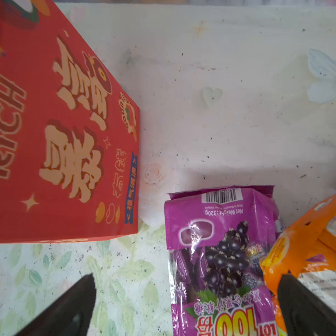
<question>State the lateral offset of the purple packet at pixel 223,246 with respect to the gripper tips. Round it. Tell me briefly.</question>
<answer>Close to 4 cm right.</answer>
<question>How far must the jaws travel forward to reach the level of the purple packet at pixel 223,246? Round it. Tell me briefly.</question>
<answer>Something like 9 cm.</answer>
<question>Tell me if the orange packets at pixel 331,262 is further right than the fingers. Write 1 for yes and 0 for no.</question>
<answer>1</answer>
